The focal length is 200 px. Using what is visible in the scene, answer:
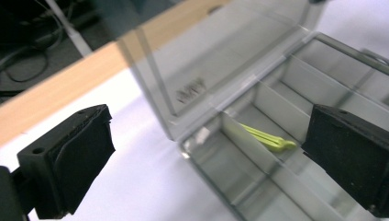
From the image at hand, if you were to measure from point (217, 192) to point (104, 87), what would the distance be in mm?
200

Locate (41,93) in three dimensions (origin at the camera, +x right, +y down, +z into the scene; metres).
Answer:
(-0.229, -0.025, 0.297)

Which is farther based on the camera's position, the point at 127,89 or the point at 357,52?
the point at 127,89

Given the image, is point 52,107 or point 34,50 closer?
point 52,107

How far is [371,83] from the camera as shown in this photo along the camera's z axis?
20.1 centimetres

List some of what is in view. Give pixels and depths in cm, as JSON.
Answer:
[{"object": "yellow-green clip", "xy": [268, 137], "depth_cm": 18.8}]

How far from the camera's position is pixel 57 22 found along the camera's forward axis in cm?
151.1

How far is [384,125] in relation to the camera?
170 millimetres

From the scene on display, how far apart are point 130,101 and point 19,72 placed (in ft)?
4.79

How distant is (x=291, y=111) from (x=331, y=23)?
197 mm

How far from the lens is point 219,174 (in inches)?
7.41

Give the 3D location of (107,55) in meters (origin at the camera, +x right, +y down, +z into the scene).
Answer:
(-0.144, -0.090, 0.328)

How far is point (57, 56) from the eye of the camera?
131.0 centimetres

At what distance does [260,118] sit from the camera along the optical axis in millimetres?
215

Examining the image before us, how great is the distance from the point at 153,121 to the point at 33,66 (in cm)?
147.8

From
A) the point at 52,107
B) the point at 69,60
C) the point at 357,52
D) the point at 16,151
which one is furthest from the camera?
the point at 69,60

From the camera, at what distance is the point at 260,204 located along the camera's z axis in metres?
0.17

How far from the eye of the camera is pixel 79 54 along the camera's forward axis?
51.48 inches
